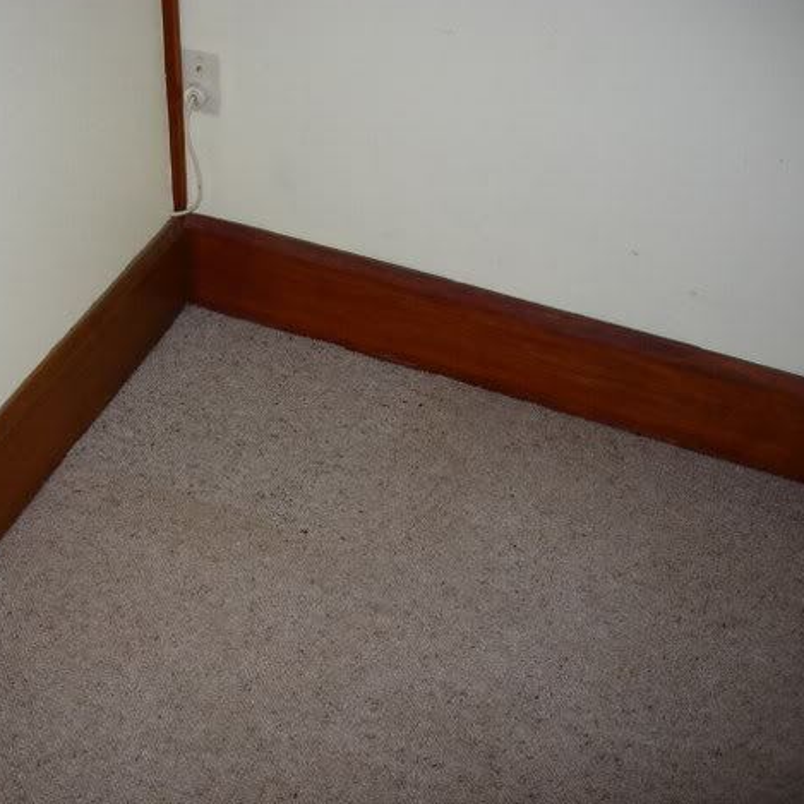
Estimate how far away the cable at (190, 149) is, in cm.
210.9
